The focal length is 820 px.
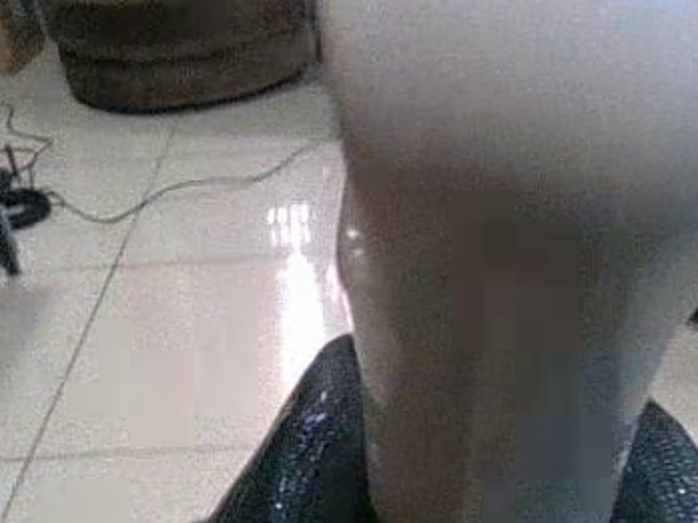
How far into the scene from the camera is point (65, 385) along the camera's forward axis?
48.43 inches

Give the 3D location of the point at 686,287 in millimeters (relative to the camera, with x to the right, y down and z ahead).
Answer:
(23, 2, 55)

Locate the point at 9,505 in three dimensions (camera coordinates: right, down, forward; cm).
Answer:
(-43.1, 31.2, 103.7)

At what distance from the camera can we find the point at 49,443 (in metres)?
1.13

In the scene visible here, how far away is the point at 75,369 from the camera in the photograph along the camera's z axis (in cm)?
126.1

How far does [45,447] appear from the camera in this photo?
3.674ft

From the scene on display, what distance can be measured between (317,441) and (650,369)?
1.10 inches

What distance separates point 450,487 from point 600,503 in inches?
0.46

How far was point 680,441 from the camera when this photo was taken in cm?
6.8

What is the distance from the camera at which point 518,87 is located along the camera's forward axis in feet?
0.15

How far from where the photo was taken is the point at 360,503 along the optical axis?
0.06m

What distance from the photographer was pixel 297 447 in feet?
0.22
